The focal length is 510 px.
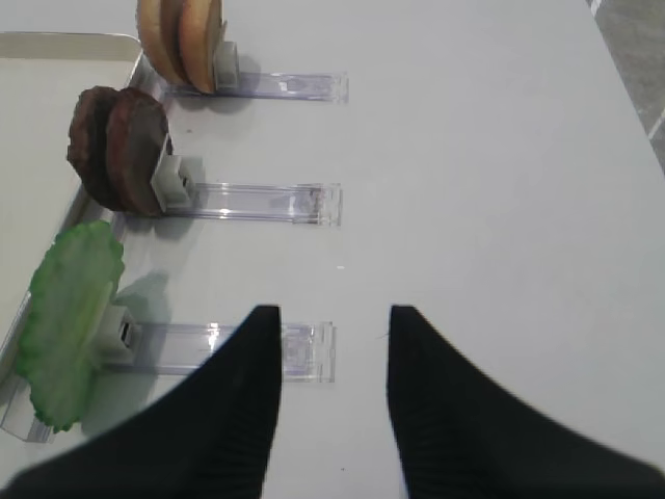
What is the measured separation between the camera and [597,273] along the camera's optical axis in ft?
1.13

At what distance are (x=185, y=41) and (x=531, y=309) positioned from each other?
0.30 m

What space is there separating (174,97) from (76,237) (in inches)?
8.24

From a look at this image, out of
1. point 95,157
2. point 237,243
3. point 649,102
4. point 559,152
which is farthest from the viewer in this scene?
point 649,102

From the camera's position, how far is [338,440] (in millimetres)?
276

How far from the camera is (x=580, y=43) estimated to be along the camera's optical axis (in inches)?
19.55

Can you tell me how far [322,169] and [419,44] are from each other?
0.615 ft

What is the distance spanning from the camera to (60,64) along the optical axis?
0.44m

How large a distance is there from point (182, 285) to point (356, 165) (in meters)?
0.16

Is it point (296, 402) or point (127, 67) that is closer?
point (296, 402)

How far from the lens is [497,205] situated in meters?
0.38

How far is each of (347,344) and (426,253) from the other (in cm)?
8.7

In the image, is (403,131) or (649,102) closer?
(403,131)

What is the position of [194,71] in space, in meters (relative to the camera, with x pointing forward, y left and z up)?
(0.377, 0.104, 0.120)

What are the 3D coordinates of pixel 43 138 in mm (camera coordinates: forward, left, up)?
(386, 220, 72)

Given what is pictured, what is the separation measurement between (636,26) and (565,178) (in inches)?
72.59

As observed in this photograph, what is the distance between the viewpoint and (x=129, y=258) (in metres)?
0.33

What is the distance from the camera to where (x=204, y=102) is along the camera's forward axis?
1.383 feet

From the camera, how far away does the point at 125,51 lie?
1.441 feet

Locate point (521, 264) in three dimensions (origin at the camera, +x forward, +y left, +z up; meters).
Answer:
(0.347, -0.126, -0.021)

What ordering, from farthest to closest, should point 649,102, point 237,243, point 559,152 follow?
point 649,102 > point 559,152 > point 237,243

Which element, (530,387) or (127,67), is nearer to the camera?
(530,387)

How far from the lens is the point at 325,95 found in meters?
0.44
